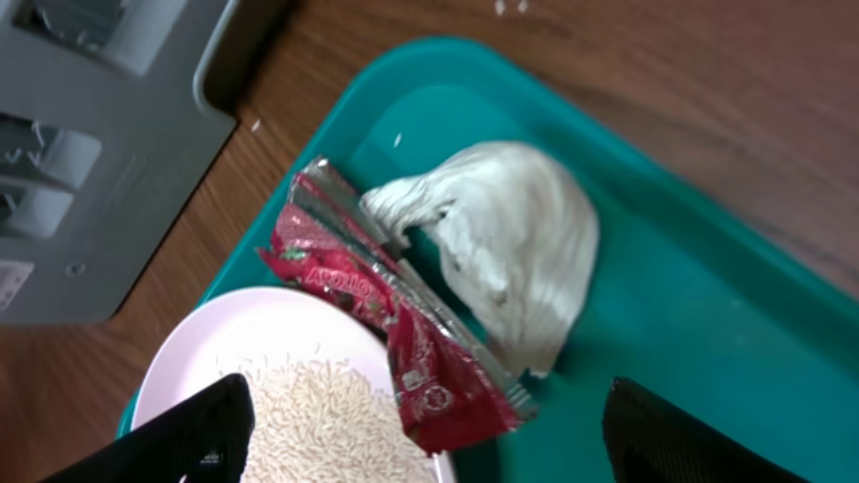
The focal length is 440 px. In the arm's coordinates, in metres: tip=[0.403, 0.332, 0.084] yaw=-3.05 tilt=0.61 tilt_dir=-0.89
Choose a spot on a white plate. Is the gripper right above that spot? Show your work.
White plate: pixel (263, 322)
Going straight down, the gripper lands at: (474, 363)
Error right in the image: about -0.114 m
Error up in the image: about 0.002 m
Image right, in the arm's axes = (cos(yaw), sin(yaw)) = (cos(-3.05), sin(-3.05)) = (-0.996, -0.091)
Image up, in the arm's axes = (-sin(yaw), cos(yaw)) = (0.091, -0.996)
Move = error right * image right + error up * image up = -0.114 * (-0.996, -0.091) + 0.002 * (0.091, -0.996) = (0.114, 0.008) m
New position = tip + move = (0.403, 0.332) + (0.114, 0.008) = (0.517, 0.340) m
Length of the move = sqrt(0.114^2 + 0.008^2) = 0.114 m
Lined up (within 0.02 m)? 0.114 >= 0.02, so no
